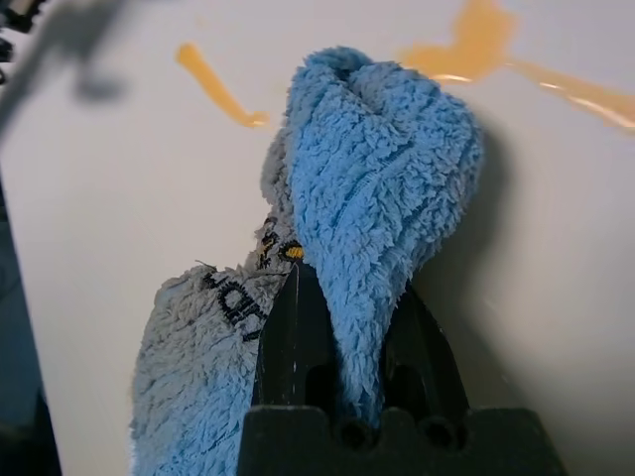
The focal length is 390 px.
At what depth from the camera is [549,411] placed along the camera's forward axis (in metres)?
0.094

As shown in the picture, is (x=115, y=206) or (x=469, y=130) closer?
(x=469, y=130)

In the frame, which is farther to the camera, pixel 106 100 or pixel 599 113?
pixel 106 100

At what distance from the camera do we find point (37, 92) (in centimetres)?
34.0

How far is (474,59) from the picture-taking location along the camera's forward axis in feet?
0.434

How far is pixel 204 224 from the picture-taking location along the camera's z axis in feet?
0.605

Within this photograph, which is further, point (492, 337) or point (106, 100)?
point (106, 100)

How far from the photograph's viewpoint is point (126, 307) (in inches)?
7.77

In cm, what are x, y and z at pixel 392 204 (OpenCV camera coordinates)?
(1.8, -0.8, 9.0)

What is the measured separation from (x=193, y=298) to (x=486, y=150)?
0.101 metres

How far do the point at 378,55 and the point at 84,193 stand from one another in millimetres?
205

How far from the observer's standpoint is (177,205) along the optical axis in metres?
0.200

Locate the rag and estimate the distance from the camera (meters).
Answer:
(377, 189), 0.091 meters

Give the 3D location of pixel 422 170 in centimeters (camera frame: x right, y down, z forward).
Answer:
(2.6, -1.6, 9.2)

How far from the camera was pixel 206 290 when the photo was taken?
0.386 ft

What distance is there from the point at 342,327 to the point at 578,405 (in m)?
0.060

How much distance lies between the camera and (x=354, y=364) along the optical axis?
0.262 ft

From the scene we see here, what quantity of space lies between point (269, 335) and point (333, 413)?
21 mm
